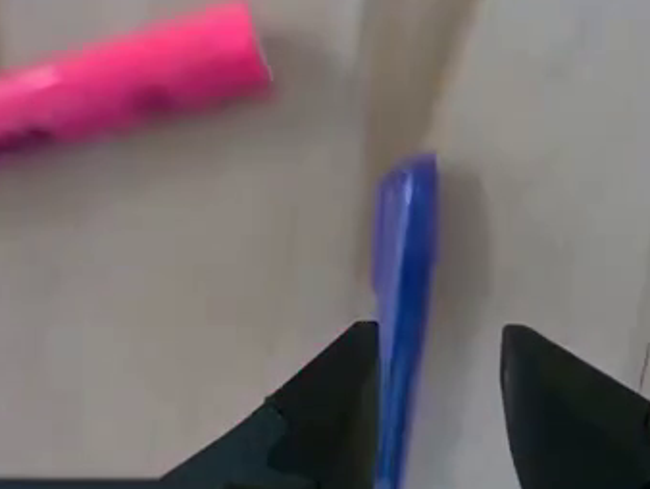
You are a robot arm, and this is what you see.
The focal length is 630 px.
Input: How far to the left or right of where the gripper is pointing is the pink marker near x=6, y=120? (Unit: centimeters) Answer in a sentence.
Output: Measured sideways from the fingers, the position of the pink marker near x=6, y=120 is 9.1 cm left.
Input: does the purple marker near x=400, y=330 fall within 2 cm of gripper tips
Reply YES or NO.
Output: NO
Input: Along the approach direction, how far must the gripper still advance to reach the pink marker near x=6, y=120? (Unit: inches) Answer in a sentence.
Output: To be level with the pink marker near x=6, y=120, the gripper must still advance 1.3 in.
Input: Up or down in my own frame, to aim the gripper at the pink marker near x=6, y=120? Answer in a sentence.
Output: In the tool frame, pointing straight at the pink marker near x=6, y=120 requires the gripper to move up.
